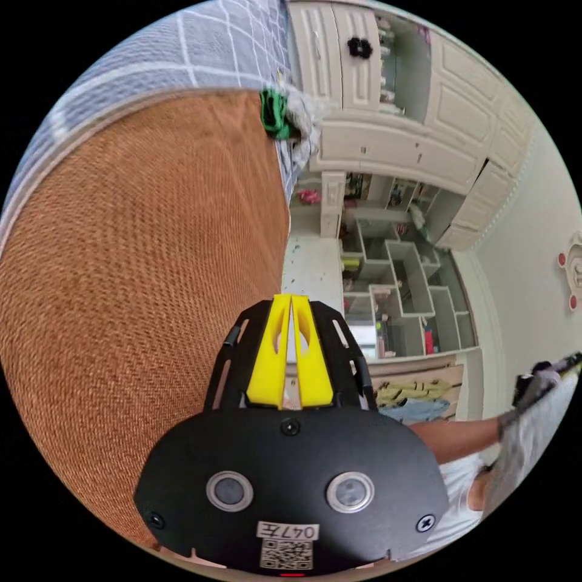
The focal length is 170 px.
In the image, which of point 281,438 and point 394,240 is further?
point 394,240

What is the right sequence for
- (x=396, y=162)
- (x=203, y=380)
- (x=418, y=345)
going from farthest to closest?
(x=418, y=345), (x=396, y=162), (x=203, y=380)

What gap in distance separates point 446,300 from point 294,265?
234.5 cm

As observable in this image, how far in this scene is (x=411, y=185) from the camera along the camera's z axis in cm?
176.9

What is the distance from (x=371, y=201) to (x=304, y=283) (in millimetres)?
1799

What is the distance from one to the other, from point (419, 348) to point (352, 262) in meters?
1.477

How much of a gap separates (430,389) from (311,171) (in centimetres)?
266.7

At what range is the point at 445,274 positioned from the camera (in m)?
2.228

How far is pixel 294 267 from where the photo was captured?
2252mm

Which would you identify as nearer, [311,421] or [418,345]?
[311,421]

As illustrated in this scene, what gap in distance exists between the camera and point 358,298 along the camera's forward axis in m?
2.087

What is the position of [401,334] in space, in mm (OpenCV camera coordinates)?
(1447, 501, 1991)

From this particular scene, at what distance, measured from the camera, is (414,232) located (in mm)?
2426

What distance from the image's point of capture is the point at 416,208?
6.853 ft

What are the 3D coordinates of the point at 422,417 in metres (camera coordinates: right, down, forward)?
(1.467, 1.364, 1.301)

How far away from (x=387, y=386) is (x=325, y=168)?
2.273 m

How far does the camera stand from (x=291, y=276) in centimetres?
221.0

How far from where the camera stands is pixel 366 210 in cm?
233.7

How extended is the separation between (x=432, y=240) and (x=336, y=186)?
1.970 metres

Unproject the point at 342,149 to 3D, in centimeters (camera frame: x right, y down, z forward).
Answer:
(44.5, -133.9, 117.7)

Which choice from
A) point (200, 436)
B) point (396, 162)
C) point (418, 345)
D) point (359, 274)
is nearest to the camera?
point (200, 436)

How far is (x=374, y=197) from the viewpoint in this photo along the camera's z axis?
2.298m

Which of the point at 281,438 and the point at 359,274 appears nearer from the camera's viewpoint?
the point at 281,438
